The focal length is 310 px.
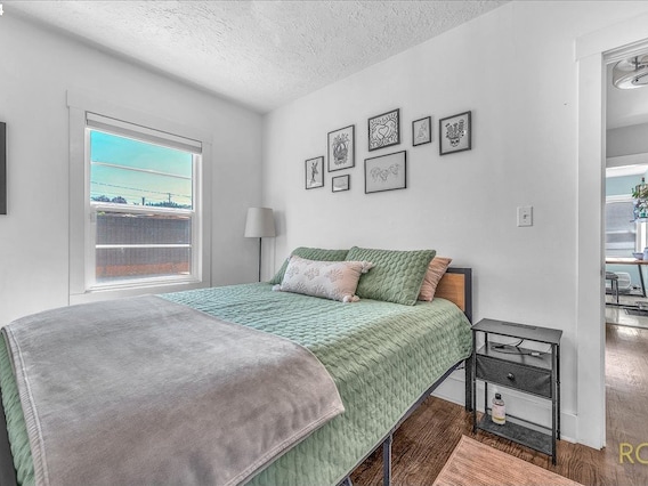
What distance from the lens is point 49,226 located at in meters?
2.15

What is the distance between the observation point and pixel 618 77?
237 cm

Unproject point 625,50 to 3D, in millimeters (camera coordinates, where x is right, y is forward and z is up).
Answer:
(1540, 1646, 984)

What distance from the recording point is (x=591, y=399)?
168 centimetres

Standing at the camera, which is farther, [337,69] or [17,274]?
[337,69]

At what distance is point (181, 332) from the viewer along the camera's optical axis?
1.23 meters

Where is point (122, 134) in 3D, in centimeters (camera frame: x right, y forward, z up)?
(-165, 251, 89)

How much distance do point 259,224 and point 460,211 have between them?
192 centimetres

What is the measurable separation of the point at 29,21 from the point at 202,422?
2.89 meters

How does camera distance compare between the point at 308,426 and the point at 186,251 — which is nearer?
the point at 308,426

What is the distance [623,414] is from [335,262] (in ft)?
6.39

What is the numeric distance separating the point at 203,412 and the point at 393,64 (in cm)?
269

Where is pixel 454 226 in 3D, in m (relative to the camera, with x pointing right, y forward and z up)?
(0.90, 2.20, 0.12)

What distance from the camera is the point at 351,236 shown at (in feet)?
9.14

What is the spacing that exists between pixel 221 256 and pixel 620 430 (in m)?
3.18

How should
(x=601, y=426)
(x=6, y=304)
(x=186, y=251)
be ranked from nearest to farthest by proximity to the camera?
(x=601, y=426)
(x=6, y=304)
(x=186, y=251)

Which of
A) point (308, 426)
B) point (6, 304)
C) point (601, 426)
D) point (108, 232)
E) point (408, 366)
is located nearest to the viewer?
point (308, 426)

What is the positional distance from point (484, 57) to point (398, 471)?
2458 mm

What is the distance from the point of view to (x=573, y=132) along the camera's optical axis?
1763mm

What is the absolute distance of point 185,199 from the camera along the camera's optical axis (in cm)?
300

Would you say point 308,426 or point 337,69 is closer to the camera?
point 308,426

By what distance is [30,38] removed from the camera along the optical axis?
2.07 metres

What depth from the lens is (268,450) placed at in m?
0.74
